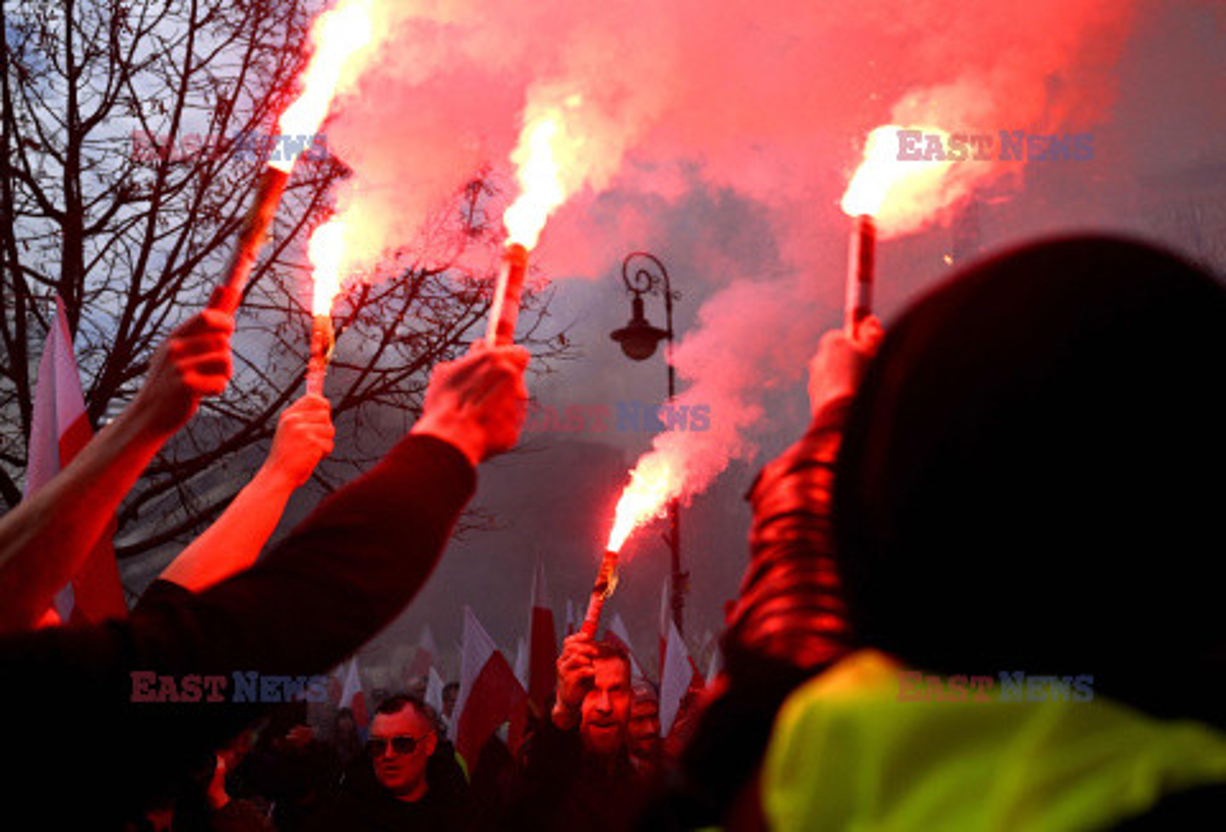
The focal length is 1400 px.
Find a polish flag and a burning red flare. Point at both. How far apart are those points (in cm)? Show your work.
Polish flag: pixel (54, 455), depth: about 243.8 cm
Burning red flare: pixel (527, 213), depth: about 178.5 cm
Offset across the image: about 92.5 cm
Depth offset = 243.8 - 178.5 = 65.3 cm
Distance = sqrt(offset across the image^2 + depth offset^2) = sqrt(92.5^2 + 65.3^2) = 113.2 cm
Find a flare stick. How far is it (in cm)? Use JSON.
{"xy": [251, 241], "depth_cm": 160.9}
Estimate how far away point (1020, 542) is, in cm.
97.8
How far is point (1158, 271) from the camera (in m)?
1.002
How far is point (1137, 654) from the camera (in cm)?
97.4
